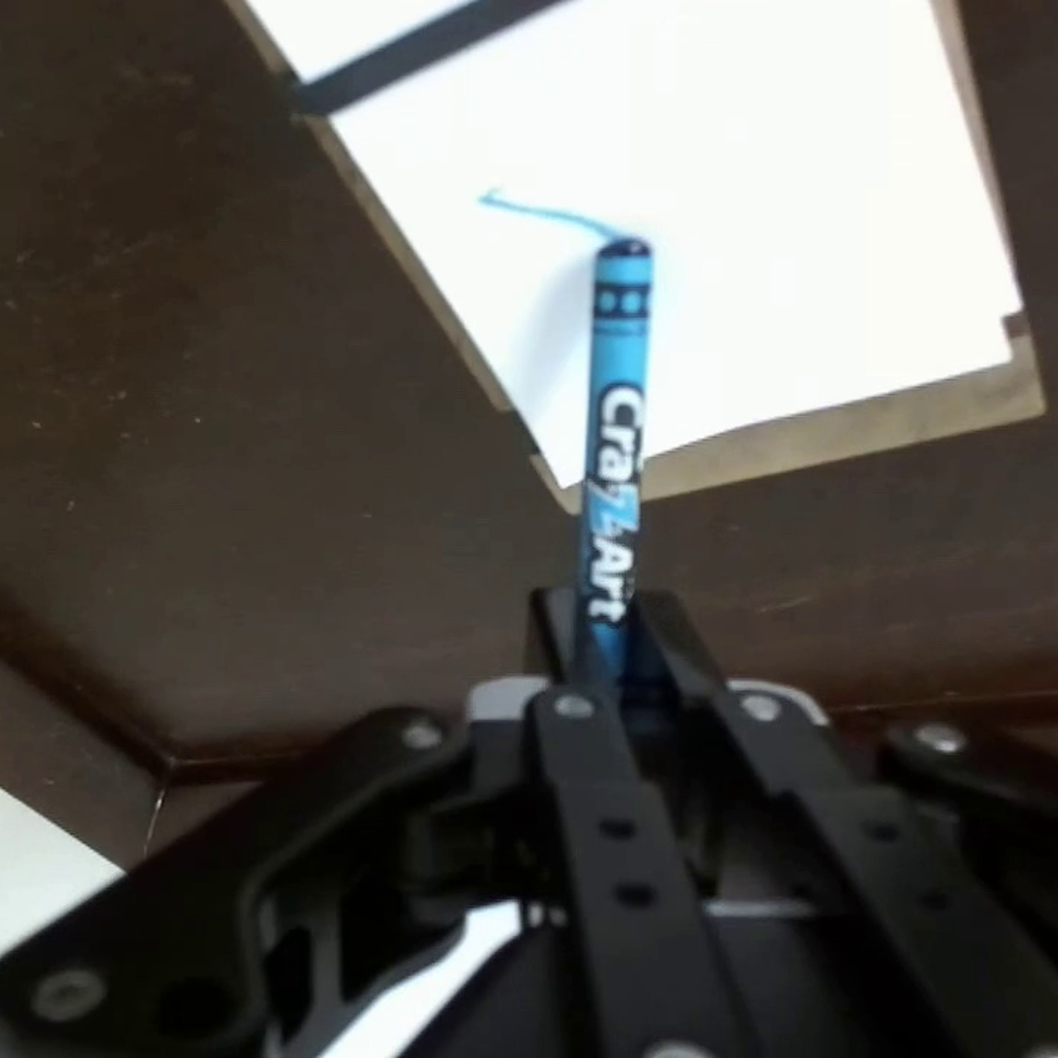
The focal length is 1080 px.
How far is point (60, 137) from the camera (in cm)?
18.9
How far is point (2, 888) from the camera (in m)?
0.503
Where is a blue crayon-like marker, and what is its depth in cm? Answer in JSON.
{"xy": [620, 276], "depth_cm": 14.7}
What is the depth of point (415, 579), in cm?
26.7
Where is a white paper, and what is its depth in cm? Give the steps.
Location: (744, 127)
Edges: (434, 279), (967, 130)
Size in pixels = sqrt((967 - 434)^2 + (279 - 130)^2) = 553 px
Actual size ≈ 7.3 cm
Distance from the camera = focal length * actual size / size in pixels = 1080 * 7.3 / 553 = 14.3 cm
